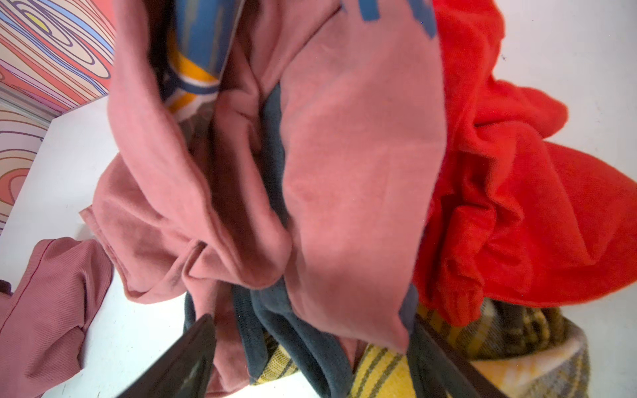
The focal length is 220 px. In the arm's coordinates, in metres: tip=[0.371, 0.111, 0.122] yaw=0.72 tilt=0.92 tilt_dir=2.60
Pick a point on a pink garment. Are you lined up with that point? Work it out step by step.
Pink garment: at (362, 155)
Spot straight below the gripper: (308, 324)
Error right in the picture ≈ 0.033 m
Error up in the picture ≈ 0.053 m
Picture right, in the arm's axes = (cos(yaw), sin(yaw)) = (cos(0.72), sin(0.72)) = (0.752, 0.659)
Picture up, in the arm's axes = (-sin(yaw), cos(yaw)) = (-0.659, 0.752)
Move = error right × picture right + error up × picture up = 0.033 × (0.752, 0.659) + 0.053 × (-0.659, 0.752) = (-0.010, 0.062) m
New position = tip + move = (0.371, 0.111) + (-0.010, 0.062) = (0.361, 0.173) m
Distance to move = √((-0.010)² + 0.062²) = 0.063 m
Lined up (within 0.02 m)? 0.063 ≥ 0.02, so no
